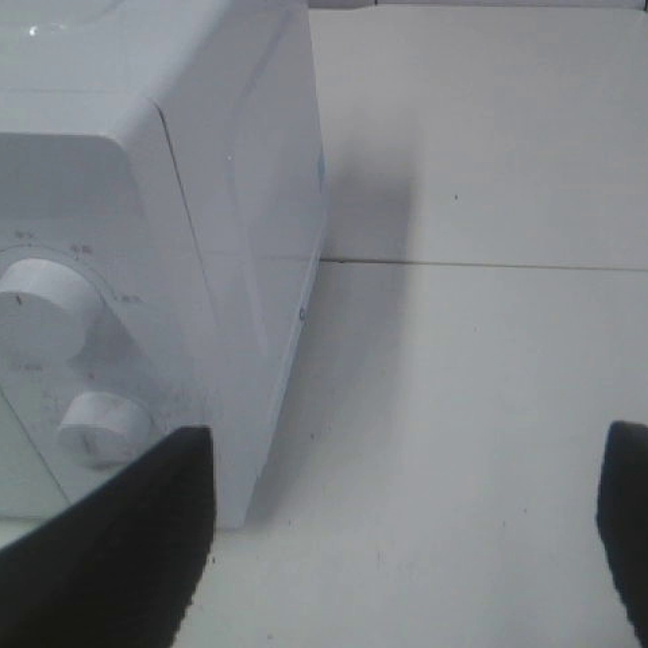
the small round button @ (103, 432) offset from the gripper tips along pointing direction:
0.156 metres.
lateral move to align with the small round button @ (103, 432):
Left: 0.129 metres.
